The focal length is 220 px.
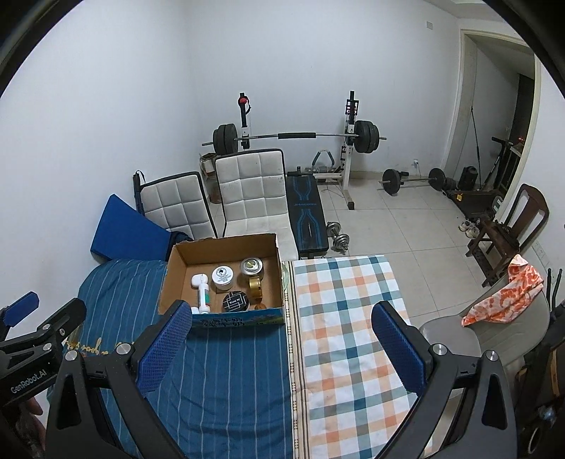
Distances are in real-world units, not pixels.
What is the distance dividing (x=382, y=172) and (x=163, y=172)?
2.27m

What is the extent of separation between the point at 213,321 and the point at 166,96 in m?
1.50

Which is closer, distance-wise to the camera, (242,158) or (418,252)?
(242,158)

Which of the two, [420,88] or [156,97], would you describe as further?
[420,88]

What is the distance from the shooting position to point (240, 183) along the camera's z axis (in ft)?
3.88

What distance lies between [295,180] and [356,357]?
173.3 centimetres

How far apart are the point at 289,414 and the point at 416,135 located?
2682 millimetres

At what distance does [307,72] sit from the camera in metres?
1.53

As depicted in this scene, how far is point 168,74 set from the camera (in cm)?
107.0

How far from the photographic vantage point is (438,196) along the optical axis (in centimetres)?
212.8

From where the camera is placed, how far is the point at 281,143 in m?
2.02

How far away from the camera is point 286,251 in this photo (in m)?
1.14

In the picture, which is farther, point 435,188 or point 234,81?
point 435,188

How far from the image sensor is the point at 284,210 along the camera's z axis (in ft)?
4.31

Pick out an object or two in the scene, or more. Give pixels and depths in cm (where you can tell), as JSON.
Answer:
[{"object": "dumbbell", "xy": [337, 236], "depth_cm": 165.8}, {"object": "wooden chair", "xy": [509, 226]}, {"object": "black bench", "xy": [307, 219], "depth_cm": 168.6}]

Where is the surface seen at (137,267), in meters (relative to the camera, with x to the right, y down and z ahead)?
(-0.528, 0.106, 0.671)

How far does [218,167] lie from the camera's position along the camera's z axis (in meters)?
1.11

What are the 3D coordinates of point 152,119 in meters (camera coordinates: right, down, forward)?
(-0.798, -0.742, 1.026)
